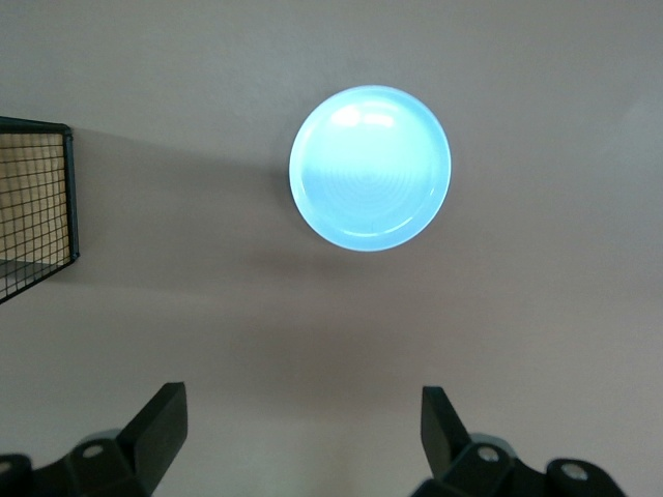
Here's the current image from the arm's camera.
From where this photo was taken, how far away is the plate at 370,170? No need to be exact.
In camera coordinates, the plate at 370,170 has a depth of 47 cm.
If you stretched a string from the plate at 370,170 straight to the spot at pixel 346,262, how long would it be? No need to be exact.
The Euclidean distance from the plate at 370,170 to the spot at pixel 346,262 measures 12 cm.
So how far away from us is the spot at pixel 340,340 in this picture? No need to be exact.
The camera's distance to the spot at pixel 340,340 comes out to 54 cm.
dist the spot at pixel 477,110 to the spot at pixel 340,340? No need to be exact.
The direct distance between the spot at pixel 477,110 and the spot at pixel 340,340 works out to 33 cm.
